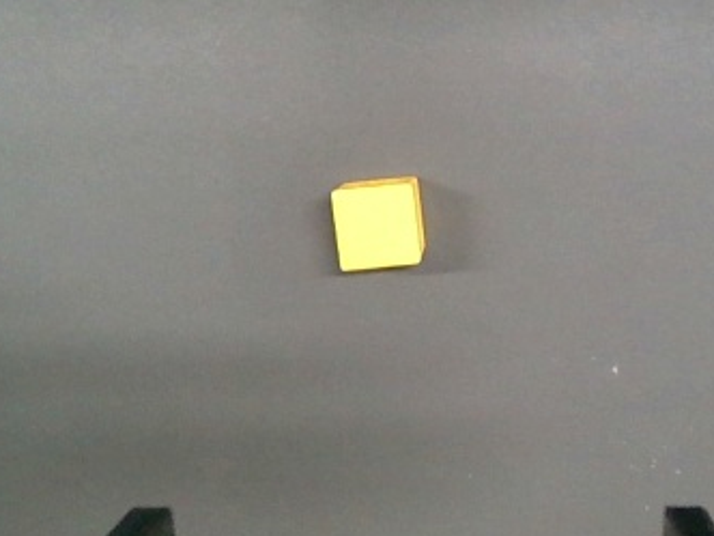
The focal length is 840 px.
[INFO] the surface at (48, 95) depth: 57 cm
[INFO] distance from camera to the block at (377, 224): 51 cm
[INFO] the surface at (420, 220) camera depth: 53 cm
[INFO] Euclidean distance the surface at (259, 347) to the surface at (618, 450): 26 cm
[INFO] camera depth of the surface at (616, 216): 53 cm
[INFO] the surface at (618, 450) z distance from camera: 56 cm
